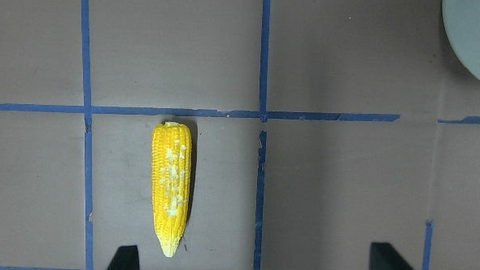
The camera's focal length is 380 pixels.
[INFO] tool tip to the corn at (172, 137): 13 inches
